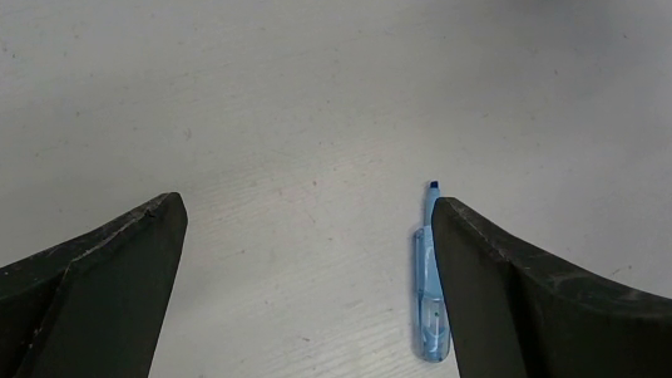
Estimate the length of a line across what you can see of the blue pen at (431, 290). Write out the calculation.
Actual size ≈ 10.7 cm
Edges: (425, 198), (436, 362)
Apparent size = sqrt((436 - 425)^2 + (362 - 198)^2) = 164 px
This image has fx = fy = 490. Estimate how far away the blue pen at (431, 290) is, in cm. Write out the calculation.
Distance = focal length * actual size / apparent size = 490 * 10.7 / 164 = 32.0 cm
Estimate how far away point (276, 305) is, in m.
0.308
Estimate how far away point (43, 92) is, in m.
0.310
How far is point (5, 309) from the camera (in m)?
0.069
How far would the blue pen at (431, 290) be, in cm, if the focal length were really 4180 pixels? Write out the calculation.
Distance = focal length * actual size / apparent size = 4180 * 10.7 / 164 = 272.7 cm
